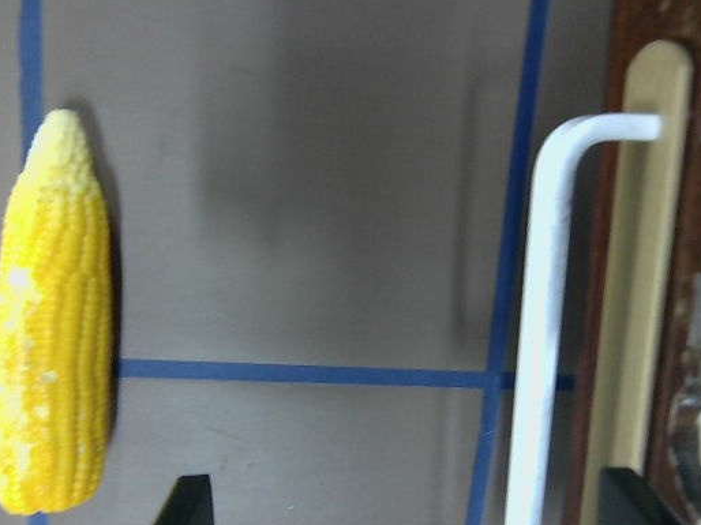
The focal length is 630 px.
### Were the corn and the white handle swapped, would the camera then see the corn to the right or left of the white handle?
right

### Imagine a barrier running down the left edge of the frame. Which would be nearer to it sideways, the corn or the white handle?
the corn

